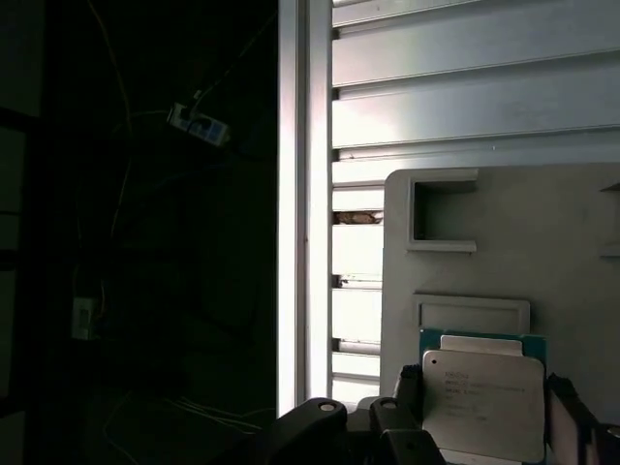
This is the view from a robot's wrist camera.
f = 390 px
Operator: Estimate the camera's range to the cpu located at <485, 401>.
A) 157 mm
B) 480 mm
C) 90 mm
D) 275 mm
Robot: A
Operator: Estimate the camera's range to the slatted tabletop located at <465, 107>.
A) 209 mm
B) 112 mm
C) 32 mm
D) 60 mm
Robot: A
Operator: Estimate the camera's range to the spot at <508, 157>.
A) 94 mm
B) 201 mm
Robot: B
